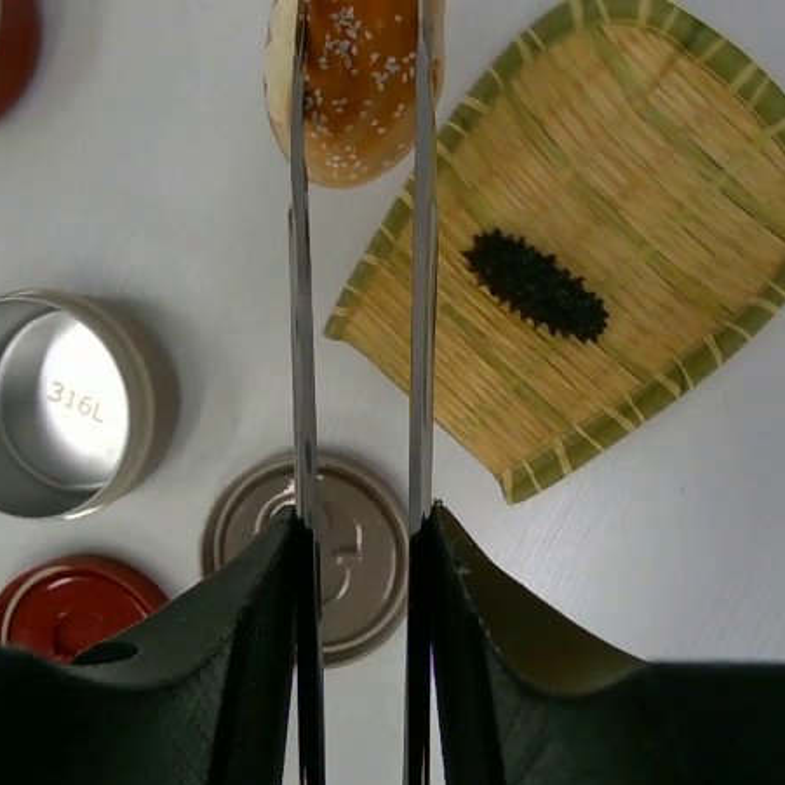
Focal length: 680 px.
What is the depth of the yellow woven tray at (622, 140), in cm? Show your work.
Real span ~ 18.7 cm
Edges: (437, 362), (763, 73)
Apparent span = sqrt((763 - 437)**2 + (362 - 73)**2) = 436 px
Distance = focal length * real span / apparent span = 680 * 18.7 / 436 = 29.2 cm
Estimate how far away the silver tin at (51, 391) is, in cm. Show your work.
Real span ~ 11.4 cm
Edges: (51, 291), (51, 516)
Apparent span = 516 - 291 = 225 px
Distance = focal length * real span / apparent span = 680 * 11.4 / 225 = 34.5 cm
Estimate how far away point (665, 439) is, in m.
0.345
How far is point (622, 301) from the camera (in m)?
0.329
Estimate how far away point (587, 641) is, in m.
0.080
